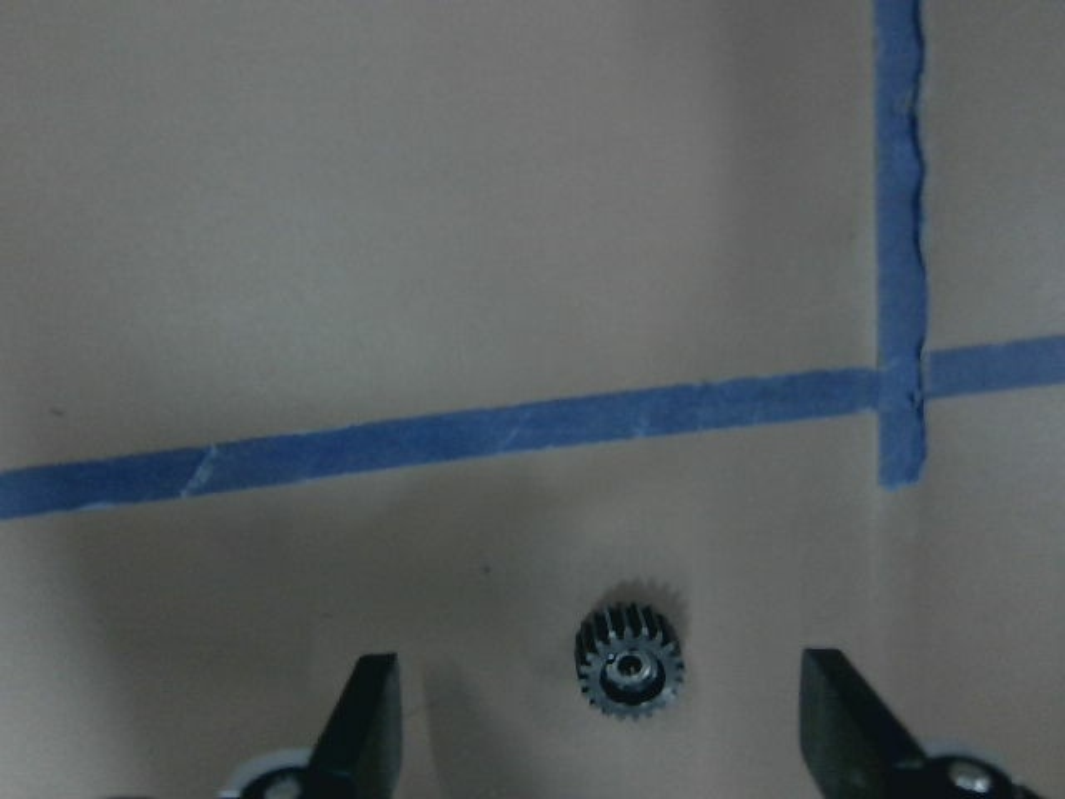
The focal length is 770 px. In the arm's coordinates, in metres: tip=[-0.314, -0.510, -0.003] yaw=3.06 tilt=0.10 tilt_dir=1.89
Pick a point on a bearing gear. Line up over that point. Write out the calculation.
Bearing gear: at (629, 666)
Where the gripper would land: (596, 675)
Gap right in the image ≈ 0.007 m
Gap up in the image ≈ 0.001 m
Image right, in the arm's axes = (cos(yaw), sin(yaw)) = (cos(3.06), sin(3.06)) = (-0.997, 0.082)
Image up, in the arm's axes = (-sin(yaw), cos(yaw)) = (-0.082, -0.997)
Move = gap right * image right + gap up * image up = 0.007 * (-0.997, 0.082) + 0.001 * (-0.082, -0.997) = (-0.007, 0.000) m
New position = tip + move = (-0.314, -0.510) + (-0.007, 0.000) = (-0.321, -0.510) m
Distance to move = sqrt((-0.007)^2 + 0.000^2) = 0.007 m
Already lined up (within 0.02 m)? 0.007 < 0.02, so yes
